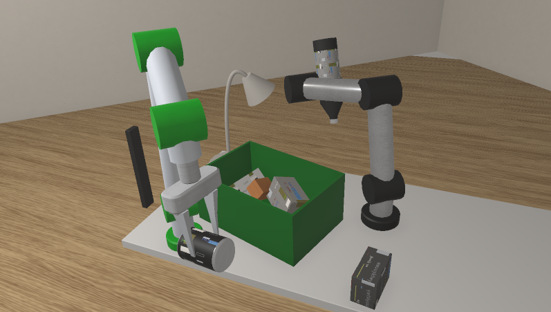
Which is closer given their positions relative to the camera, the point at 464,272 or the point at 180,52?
the point at 180,52

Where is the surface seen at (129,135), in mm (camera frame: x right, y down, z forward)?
(-822, -113, 2429)

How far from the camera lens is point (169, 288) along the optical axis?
81.97 inches

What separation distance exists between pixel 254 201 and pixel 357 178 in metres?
0.526

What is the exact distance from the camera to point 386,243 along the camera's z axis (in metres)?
1.251

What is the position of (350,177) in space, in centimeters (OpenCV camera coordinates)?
(27.3, 7.8, 157.2)

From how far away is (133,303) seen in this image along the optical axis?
2.007m

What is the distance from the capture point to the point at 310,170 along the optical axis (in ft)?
4.416

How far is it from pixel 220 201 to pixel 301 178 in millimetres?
275

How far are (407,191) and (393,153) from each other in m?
0.291

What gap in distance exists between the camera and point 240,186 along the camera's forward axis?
1.390 metres

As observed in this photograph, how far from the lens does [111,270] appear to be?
2202 mm

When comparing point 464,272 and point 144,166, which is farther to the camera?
point 144,166

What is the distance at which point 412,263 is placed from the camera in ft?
3.846

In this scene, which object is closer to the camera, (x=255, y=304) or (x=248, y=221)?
(x=248, y=221)

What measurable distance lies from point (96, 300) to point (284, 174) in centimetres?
122.7

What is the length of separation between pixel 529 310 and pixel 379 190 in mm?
458

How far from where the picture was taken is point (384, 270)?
1.049 metres

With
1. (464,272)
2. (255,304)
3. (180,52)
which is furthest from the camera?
(255,304)

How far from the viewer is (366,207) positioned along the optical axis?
134.9 cm

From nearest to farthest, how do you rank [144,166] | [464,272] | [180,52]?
[180,52] → [464,272] → [144,166]

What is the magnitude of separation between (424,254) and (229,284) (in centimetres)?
114.4

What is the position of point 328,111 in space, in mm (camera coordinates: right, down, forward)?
(200, -166, 1612)
